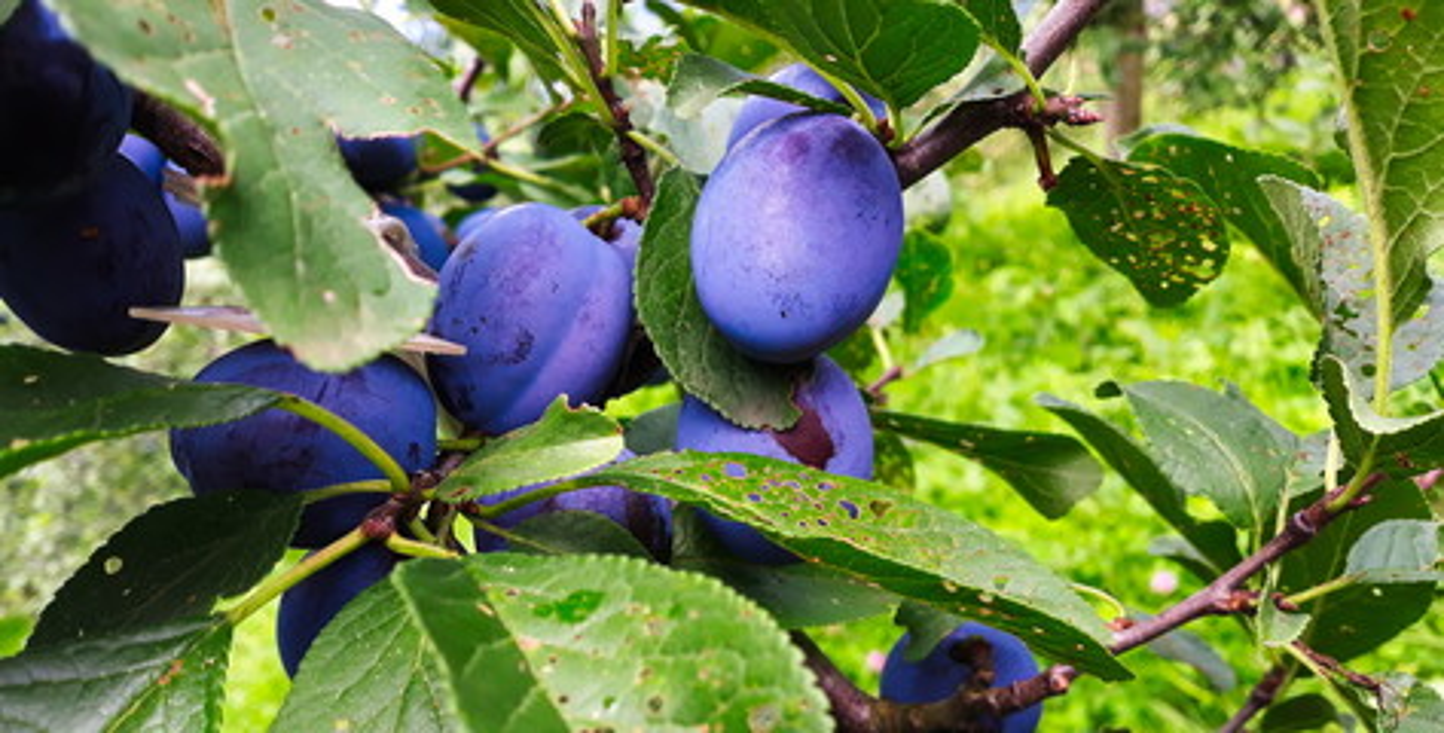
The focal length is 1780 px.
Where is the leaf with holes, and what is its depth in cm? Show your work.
Pixel: (880, 545)
Opposite edges: (599, 471), (1106, 630)
Apparent span = sqrt((1106 - 599)**2 + (630 - 471)**2) = 531 px
Physical span ~ 7.7 cm
Distance = focal length * physical span / apparent span = 1780 * 7.7 / 531 = 25.8 cm
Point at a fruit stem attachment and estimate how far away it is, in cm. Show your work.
Pixel: (294, 575)
Opposite edges: (227, 618), (361, 532)
Apparent span = sqrt((361 - 227)**2 + (618 - 532)**2) = 159 px
Physical span ~ 2.3 cm
Distance = focal length * physical span / apparent span = 1780 * 2.3 / 159 = 25.7 cm
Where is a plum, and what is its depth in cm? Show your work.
Pixel: (306, 441)
Opposite edges: (172, 447), (435, 423)
Apparent span = sqrt((435 - 172)**2 + (447 - 423)**2) = 264 px
Physical span ~ 4.1 cm
Distance = focal length * physical span / apparent span = 1780 * 4.1 / 264 = 27.6 cm
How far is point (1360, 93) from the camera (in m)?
0.258
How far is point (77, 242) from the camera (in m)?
0.268
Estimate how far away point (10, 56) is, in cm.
23.1
